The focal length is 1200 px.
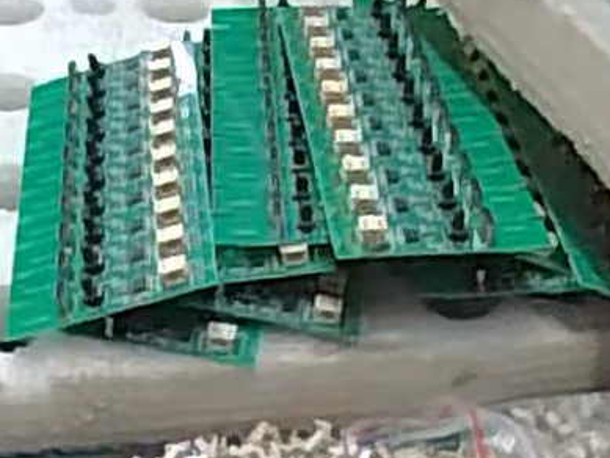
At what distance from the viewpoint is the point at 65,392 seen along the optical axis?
34.3cm

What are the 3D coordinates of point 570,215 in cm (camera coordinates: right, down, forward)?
(8.6, -0.4, 38.6)

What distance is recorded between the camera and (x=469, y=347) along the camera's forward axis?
36.8 centimetres

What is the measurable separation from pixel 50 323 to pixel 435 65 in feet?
0.526

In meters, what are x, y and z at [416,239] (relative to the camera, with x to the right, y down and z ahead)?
(0.032, 0.003, 0.341)

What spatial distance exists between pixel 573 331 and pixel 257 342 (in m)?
0.099

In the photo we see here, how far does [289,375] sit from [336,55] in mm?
119

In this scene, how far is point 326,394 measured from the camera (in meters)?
0.362

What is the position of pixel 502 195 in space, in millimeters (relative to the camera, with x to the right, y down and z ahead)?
(60, -10, 362)

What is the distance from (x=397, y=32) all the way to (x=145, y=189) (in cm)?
11.4

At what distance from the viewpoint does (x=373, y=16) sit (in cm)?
43.8

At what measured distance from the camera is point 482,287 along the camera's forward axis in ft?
1.214

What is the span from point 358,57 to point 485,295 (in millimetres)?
98

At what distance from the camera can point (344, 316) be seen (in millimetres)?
361

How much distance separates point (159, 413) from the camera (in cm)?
35.4

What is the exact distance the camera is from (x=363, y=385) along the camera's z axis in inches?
14.27

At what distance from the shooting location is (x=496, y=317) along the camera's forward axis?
14.61 inches

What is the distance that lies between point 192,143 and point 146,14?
14.3 cm
